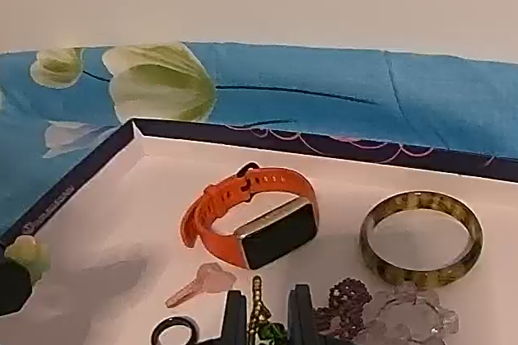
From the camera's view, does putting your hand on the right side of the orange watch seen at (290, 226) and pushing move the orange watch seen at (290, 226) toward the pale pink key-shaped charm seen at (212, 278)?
yes
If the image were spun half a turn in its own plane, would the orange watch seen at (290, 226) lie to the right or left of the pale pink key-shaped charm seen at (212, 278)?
left
